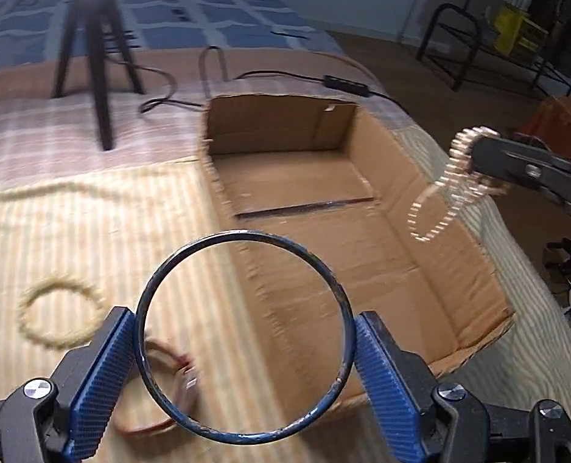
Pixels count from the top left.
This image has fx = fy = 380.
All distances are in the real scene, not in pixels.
Operator: From pixel (359, 106), how far is pixel (414, 17)? Tell me briefly.
Robot: Between pixel (359, 106) and pixel (414, 17), the distance is 1.981 meters.
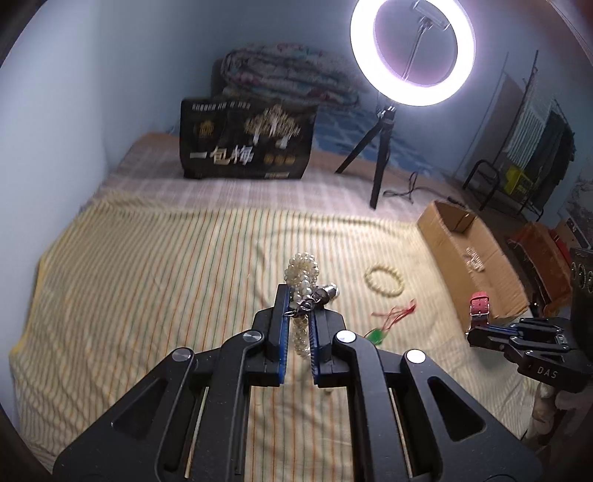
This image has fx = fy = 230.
Operator: From pixel (335, 54), how far is pixel (350, 101)? Tell me briefly.
Robot: Between pixel (335, 54) and pixel (350, 101), the distance is 0.270 meters.
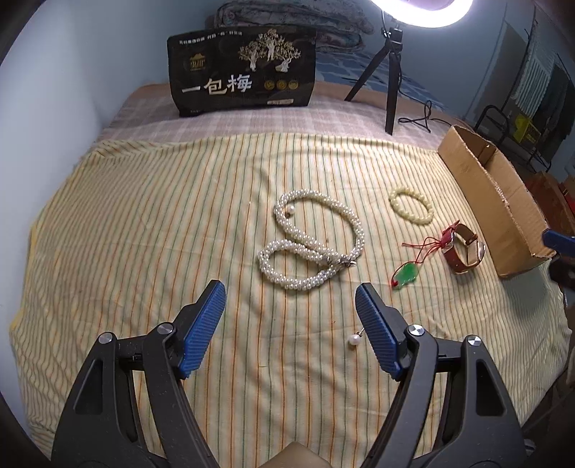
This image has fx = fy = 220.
Operator: From pixel (209, 288), how far is pixel (427, 322)? Tell me briefly.
Robot: Between pixel (209, 288) and pixel (427, 322), the distance is 0.184 meters.
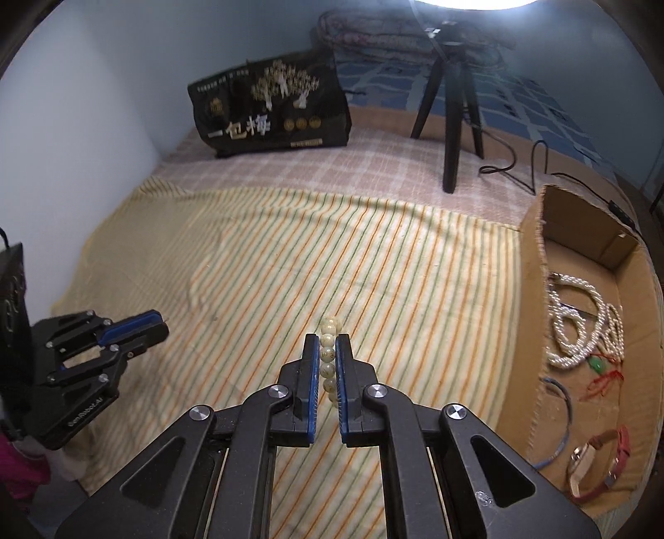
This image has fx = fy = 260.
Operator: From pixel (484, 386), how far is pixel (111, 248)? Tell me briefly.
Robot: Between pixel (484, 386) and pixel (111, 248), the distance is 0.500 meters.
